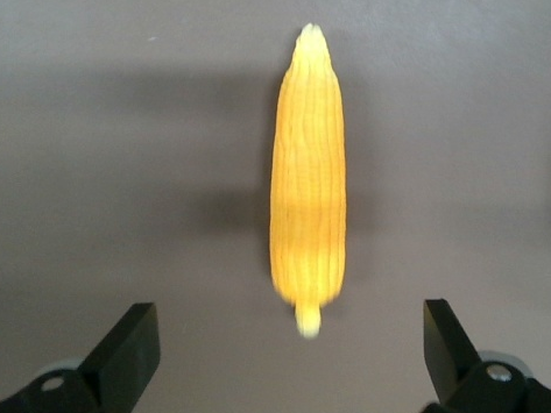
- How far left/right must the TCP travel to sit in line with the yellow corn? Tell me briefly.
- 3 mm right or so.
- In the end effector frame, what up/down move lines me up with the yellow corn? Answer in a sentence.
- I'd say 19 mm up.
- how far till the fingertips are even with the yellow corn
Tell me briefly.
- 109 mm or so.
